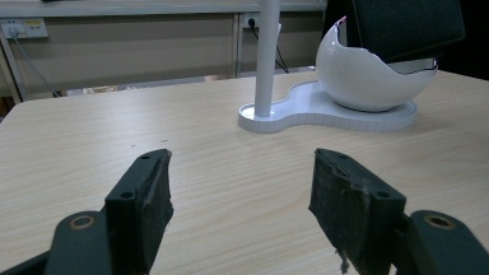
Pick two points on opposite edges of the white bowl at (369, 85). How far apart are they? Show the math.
True span ≈ 12.5 cm
Edge pixels: (318, 51), (417, 95)
Span in the image = √((417 - 318)² + (95 - 51)²) = 108 px
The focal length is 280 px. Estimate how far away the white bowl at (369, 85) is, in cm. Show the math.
Distance = focal length × true span / span in the image = 280 × 12.5 / 108 = 32.4 cm
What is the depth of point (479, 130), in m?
0.336
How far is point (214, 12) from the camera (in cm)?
152.7
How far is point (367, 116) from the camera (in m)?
0.335
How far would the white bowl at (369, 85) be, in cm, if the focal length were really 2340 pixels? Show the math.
Distance = focal length × true span / span in the image = 2340 × 12.5 / 108 = 270.8 cm
